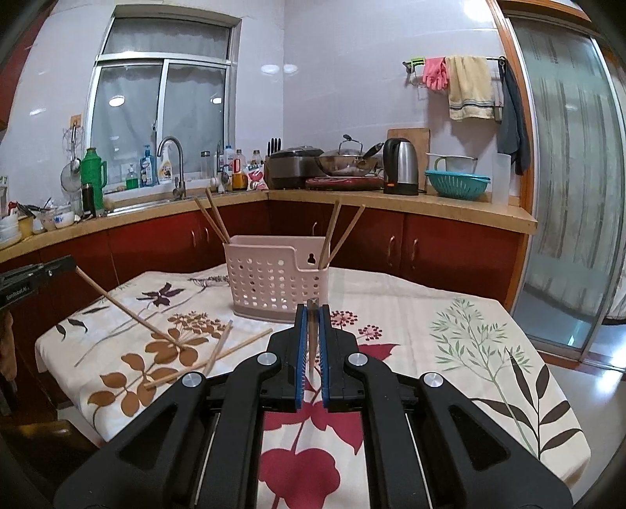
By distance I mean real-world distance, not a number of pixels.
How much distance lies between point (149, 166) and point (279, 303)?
1339mm

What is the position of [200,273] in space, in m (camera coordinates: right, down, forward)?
(-0.367, 0.068, 0.717)

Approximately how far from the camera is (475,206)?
623mm

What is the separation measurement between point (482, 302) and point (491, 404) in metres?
0.31

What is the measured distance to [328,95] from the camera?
142.7cm

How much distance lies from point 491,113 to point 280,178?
116.3cm

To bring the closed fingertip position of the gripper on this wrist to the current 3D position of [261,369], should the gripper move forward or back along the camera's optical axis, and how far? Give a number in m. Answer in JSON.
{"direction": "back", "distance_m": 0.059}

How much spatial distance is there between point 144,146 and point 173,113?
35.9cm

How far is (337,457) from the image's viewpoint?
180 mm

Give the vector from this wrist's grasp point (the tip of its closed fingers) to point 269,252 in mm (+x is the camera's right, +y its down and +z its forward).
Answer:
(-74, -36, 263)

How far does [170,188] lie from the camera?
1297mm

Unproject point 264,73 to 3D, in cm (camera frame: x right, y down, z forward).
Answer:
(-40.2, -145.8, 154.9)

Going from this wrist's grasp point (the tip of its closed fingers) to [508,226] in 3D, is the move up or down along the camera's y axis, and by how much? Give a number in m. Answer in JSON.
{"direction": "up", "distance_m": 0.105}

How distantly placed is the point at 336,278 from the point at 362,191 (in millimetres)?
565

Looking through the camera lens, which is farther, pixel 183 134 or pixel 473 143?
pixel 183 134

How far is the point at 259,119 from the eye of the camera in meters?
1.65

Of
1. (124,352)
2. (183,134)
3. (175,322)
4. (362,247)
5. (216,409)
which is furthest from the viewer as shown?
(183,134)

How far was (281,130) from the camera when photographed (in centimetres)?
180.9

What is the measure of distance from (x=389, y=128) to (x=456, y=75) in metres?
0.53

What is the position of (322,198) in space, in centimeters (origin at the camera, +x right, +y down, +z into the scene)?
(3.5, -21.3, 94.3)

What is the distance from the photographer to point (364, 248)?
0.86 meters

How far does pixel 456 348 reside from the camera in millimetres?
327

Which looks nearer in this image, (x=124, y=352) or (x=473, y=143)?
(x=124, y=352)

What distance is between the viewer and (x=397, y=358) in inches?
12.88

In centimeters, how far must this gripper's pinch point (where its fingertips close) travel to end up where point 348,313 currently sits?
34.7

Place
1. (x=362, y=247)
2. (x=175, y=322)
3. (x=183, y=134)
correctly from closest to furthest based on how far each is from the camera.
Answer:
1. (x=175, y=322)
2. (x=362, y=247)
3. (x=183, y=134)
